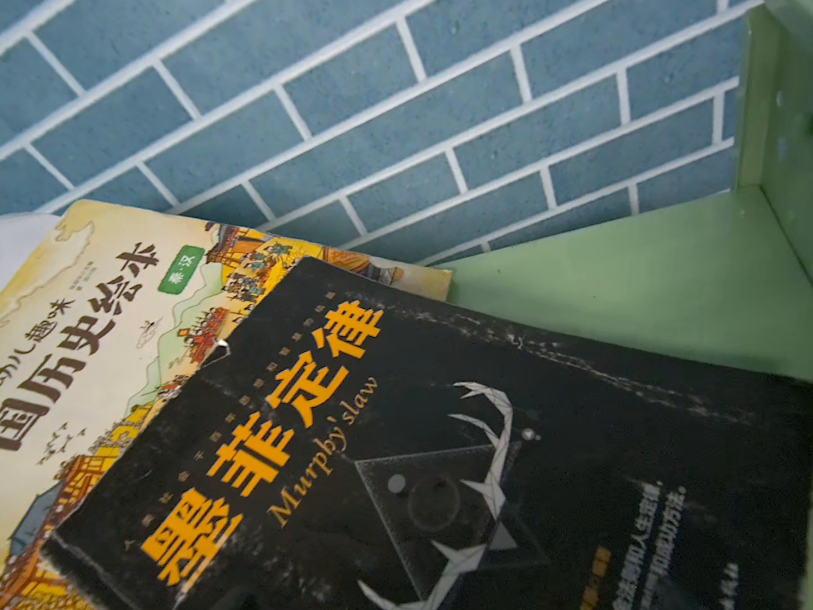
For the fingertips to be even with the black paperback book, the arm must advance 4.8 cm.
The side offset from the fingertips to the black paperback book works out to 0.3 cm to the right.
